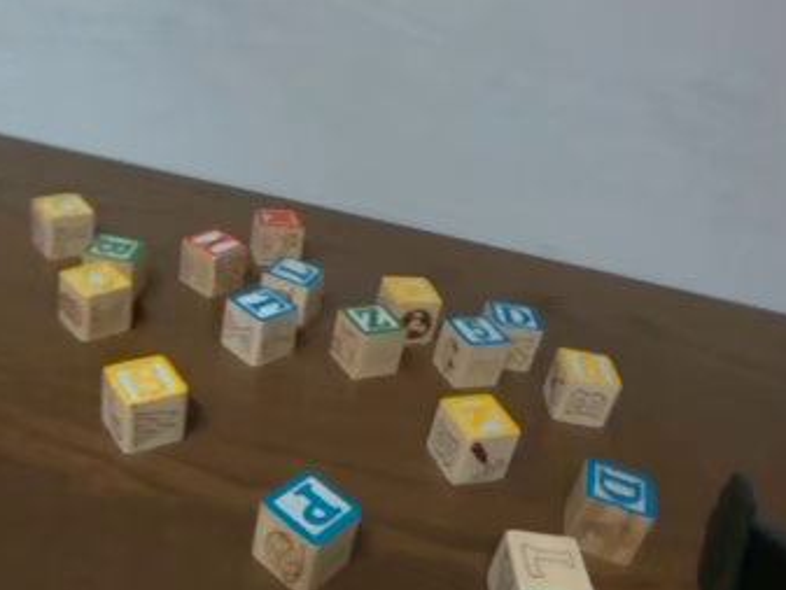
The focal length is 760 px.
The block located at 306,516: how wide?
43 millimeters.

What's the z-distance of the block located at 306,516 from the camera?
295 millimeters.

